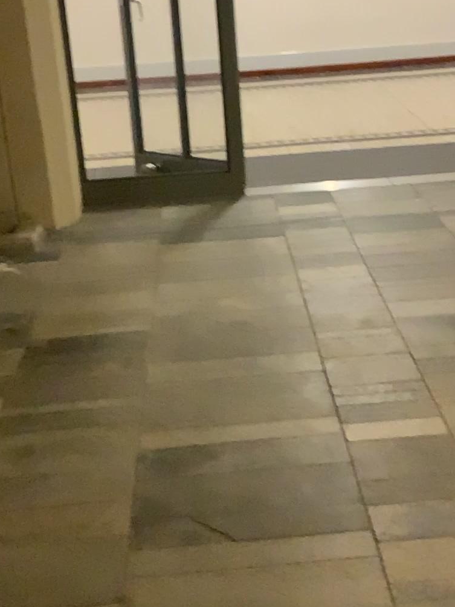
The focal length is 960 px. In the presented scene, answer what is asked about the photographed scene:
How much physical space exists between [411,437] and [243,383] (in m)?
0.62

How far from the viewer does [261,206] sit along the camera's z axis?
4.83 m

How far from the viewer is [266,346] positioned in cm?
341

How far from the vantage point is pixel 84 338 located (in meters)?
3.57

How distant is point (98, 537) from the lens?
8.09 ft

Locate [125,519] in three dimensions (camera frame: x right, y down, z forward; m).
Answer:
(-0.26, 0.54, 2.53)

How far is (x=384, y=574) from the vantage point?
2262 millimetres

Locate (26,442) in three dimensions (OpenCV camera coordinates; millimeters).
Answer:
(-591, 403, 2917)

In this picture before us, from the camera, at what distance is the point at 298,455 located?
275 centimetres

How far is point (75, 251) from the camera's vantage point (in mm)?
4457

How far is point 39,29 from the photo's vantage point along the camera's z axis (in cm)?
464

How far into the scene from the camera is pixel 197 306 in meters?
3.78

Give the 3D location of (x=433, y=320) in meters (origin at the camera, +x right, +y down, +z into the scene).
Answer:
(0.75, 0.06, 3.49)
